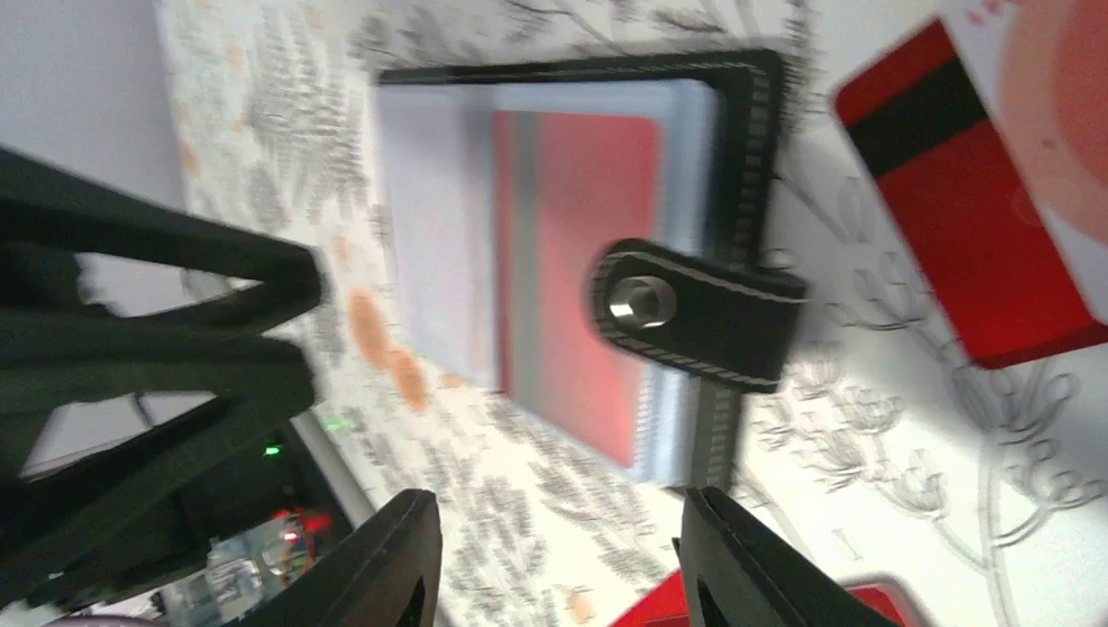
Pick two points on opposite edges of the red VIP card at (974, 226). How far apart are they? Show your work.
True size ≈ 5.3 cm
Opposite edges: (883, 58), (1044, 355)
Apparent size = √((1044 - 883)² + (355 - 58)²) = 338 px
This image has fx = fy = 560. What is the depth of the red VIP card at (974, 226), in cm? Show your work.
Depth = focal length × true size / apparent size = 560 × 5.3 / 338 = 8.8 cm
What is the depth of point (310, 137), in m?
0.27
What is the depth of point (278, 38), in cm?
26.9
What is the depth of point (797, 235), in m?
0.11
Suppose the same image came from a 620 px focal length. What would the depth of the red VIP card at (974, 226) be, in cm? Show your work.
Depth = focal length × true size / apparent size = 620 × 5.3 / 338 = 9.7 cm
